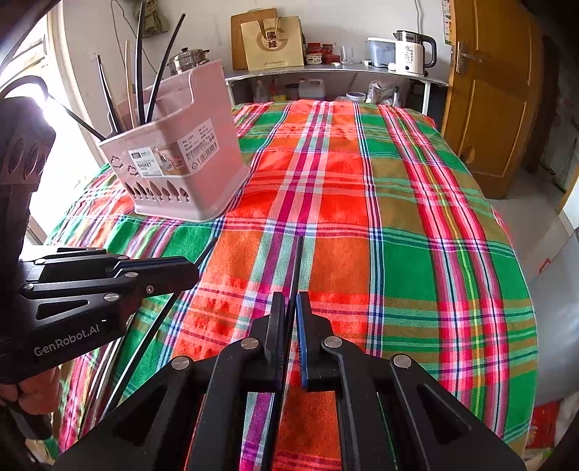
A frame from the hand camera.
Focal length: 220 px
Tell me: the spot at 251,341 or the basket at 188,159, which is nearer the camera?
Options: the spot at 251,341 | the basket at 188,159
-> the spot at 251,341
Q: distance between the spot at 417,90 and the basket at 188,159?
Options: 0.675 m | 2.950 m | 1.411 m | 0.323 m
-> 1.411 m
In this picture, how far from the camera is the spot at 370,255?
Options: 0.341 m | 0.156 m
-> 0.156 m
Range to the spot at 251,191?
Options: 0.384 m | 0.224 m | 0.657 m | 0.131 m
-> 0.224 m
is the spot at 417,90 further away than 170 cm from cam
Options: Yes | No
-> No
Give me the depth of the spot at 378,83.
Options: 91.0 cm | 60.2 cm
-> 91.0 cm
